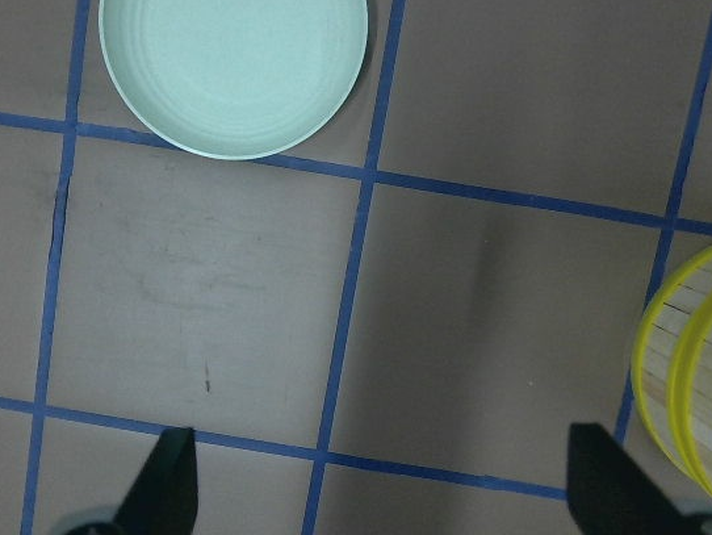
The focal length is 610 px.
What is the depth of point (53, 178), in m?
0.494
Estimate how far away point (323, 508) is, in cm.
52.0
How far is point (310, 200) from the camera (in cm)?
49.1
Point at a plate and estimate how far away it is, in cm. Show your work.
Position in the image: (235, 9)
Edges: (100, 31), (367, 31)
Size in pixels = 367 - 100 = 267 px
Actual size ~ 20.1 cm
Depth = focal length * actual size / size in pixels = 610 * 20.1 / 267 = 45.9 cm
